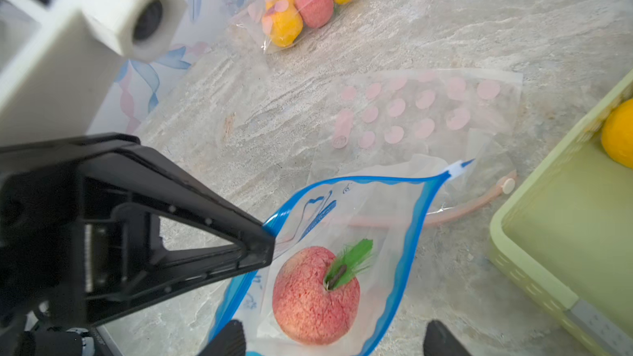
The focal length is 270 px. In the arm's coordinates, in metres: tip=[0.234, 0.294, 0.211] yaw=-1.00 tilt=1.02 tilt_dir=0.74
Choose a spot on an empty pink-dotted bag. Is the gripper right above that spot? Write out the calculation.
Empty pink-dotted bag: at (419, 106)
Spot straight below the gripper: (394, 346)
Error right in the image ≈ 0.060 m
Error up in the image ≈ 0.256 m
Image right, in the arm's axes = (cos(yaw), sin(yaw)) = (cos(-1.00), sin(-1.00)) = (0.540, -0.841)
Image up, in the arm's axes = (-sin(yaw), cos(yaw)) = (0.841, 0.540)
Move = error right × image right + error up × image up = 0.060 × (0.540, -0.841) + 0.256 × (0.841, 0.540) = (0.248, 0.088) m
Target = tip + move = (0.234, 0.294) + (0.248, 0.088) = (0.482, 0.382) m
Length of the move = √(0.248² + 0.088²) = 0.263 m
Lined up (within 0.02 m)? 0.263 ≥ 0.02, so no
